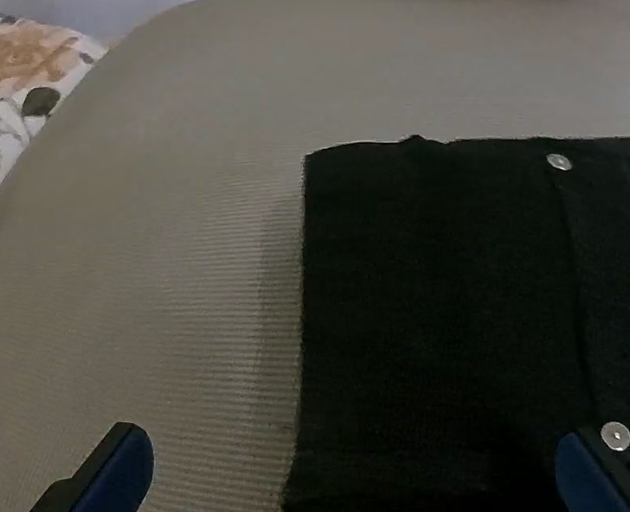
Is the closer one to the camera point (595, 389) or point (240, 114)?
point (595, 389)

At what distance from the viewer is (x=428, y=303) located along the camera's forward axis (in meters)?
0.16

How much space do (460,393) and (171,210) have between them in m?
0.21

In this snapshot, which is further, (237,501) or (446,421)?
(237,501)

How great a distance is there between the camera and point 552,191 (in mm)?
177

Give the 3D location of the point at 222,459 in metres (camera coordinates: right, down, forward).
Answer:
(-0.037, 0.079, 0.180)

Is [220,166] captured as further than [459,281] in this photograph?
Yes

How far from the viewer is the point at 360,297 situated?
0.537 ft

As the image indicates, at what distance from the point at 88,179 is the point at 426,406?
0.30 meters

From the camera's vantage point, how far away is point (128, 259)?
0.27 m

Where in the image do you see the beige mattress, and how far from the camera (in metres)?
(159,241), 0.273 metres

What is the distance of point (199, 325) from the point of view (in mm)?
226

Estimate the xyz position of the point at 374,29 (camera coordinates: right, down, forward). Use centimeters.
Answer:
(4.8, -19.5, 39.0)

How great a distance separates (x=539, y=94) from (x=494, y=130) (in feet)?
0.17

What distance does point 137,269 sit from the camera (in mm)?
263

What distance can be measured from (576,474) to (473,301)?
7.5 cm

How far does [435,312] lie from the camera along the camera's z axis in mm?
156

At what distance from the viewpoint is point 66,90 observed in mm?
466
